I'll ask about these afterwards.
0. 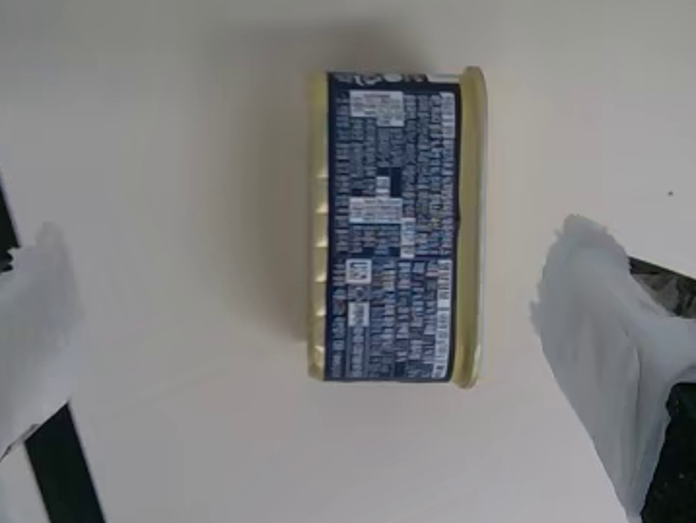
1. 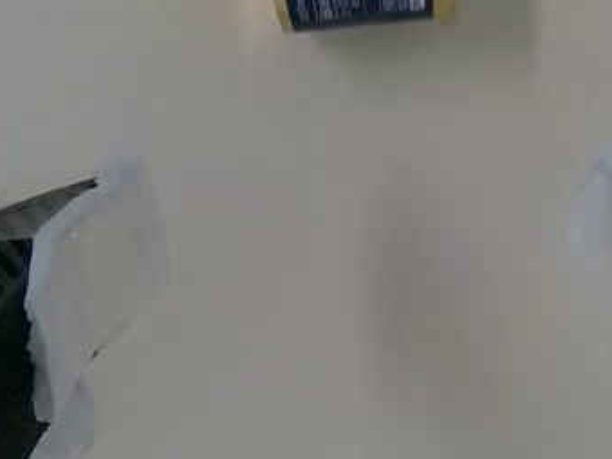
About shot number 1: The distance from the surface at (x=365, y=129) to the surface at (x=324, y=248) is 4.6 cm.
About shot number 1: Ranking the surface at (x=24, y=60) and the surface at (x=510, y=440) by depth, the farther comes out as the surface at (x=510, y=440).
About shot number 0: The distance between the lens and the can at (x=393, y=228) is 21.6 cm.
